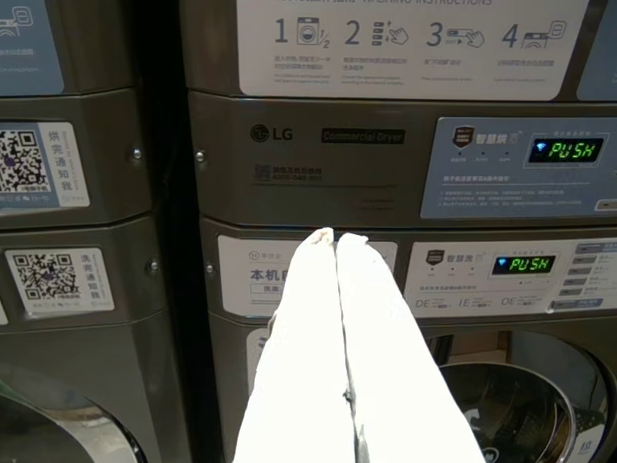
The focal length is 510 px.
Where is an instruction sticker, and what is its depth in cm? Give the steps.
Pixel: (423, 49)
Endpoints: (239, 50), (572, 50)
Apparent span = 572 - 239 = 333 px
Real span ≈ 28.3 cm
Depth = focal length * real span / apparent span = 510 * 28.3 / 333 = 43.3 cm
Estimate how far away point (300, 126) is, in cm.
46.1
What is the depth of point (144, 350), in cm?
64.5
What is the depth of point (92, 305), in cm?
58.2
